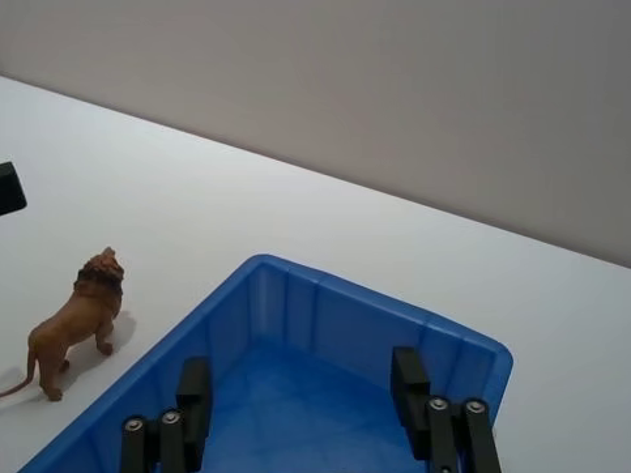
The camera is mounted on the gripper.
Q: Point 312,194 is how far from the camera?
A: about 56.7 cm
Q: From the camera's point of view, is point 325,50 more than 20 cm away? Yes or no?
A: yes
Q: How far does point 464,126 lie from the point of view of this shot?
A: about 50.7 cm
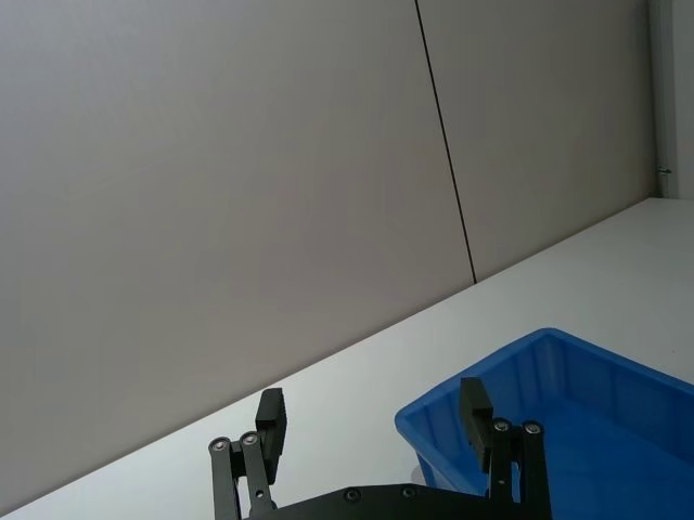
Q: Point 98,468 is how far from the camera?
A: about 49.9 cm
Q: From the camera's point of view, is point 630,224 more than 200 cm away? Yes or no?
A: no
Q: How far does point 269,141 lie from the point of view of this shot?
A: about 51.4 cm
